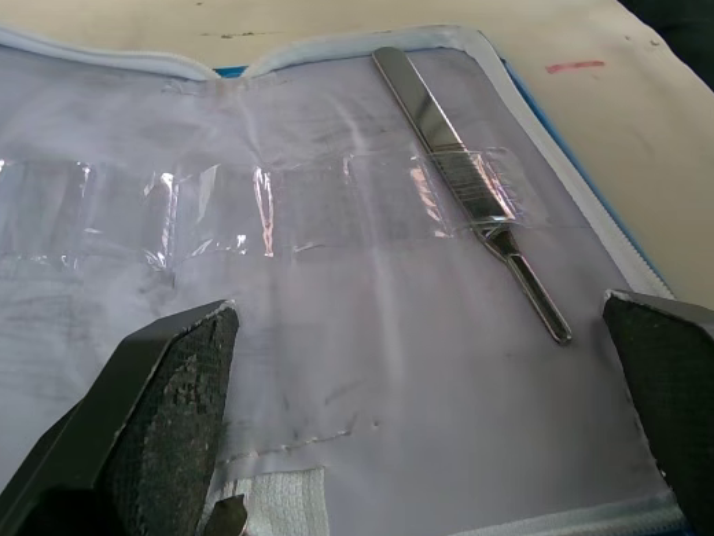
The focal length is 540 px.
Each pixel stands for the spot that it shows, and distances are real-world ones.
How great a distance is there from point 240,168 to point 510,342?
77 mm

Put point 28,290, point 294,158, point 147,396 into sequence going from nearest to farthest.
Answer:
point 147,396
point 28,290
point 294,158

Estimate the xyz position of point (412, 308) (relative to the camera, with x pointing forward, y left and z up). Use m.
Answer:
(0.104, -0.011, -0.008)

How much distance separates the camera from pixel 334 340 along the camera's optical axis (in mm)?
102

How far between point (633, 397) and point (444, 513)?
0.121 feet

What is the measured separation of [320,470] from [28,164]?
0.107 m

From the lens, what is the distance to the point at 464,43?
0.178 meters

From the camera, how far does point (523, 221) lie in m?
0.118

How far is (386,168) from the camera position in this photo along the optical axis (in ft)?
0.437

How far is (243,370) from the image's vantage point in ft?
0.322

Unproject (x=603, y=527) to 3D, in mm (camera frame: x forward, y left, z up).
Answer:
(77, -35, -37)

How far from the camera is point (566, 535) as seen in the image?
7.6 cm

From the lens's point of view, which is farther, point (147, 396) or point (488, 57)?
point (488, 57)

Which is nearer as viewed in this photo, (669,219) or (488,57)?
(669,219)

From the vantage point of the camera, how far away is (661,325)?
79 mm

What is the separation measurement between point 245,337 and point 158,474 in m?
0.039

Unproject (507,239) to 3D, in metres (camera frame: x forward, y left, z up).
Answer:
(0.115, -0.032, 0.006)

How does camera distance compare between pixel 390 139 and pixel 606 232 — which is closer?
pixel 606 232

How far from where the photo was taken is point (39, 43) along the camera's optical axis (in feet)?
0.563

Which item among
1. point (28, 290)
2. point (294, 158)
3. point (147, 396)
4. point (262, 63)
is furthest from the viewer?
point (262, 63)

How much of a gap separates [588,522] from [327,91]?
0.418 ft

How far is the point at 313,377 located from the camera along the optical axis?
9.7 centimetres

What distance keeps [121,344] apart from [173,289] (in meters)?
0.036
